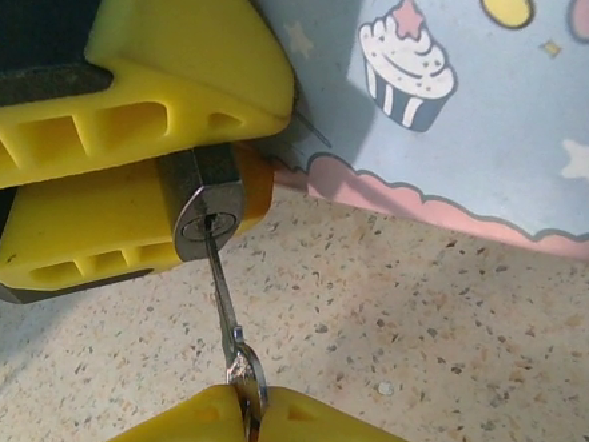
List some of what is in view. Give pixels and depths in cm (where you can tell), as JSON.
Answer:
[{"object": "thin silver key", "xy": [225, 299]}, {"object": "padlock", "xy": [205, 212], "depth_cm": 9.5}]

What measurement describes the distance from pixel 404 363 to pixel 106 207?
0.306ft

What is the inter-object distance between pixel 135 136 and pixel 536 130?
5.5 centimetres

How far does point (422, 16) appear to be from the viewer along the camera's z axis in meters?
0.068

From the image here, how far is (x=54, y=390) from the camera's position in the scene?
0.771ft

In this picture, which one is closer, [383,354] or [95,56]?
[95,56]

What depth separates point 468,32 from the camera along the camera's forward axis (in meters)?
0.065

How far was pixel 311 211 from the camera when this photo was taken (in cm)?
20.2

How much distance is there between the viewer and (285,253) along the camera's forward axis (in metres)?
0.199

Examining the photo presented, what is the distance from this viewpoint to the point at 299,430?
7.5 cm

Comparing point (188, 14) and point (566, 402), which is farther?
point (566, 402)

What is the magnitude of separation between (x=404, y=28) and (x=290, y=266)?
130mm

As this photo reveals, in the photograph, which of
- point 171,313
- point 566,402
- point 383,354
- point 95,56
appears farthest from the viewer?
point 171,313

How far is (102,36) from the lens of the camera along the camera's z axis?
0.067 m

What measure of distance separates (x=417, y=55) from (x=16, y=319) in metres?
0.291

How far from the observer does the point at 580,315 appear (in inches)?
5.25

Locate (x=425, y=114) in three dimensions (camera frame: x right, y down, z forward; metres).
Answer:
(0.018, -0.015, 0.076)

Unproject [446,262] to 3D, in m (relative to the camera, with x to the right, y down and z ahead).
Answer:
(0.045, 0.012, 0.160)
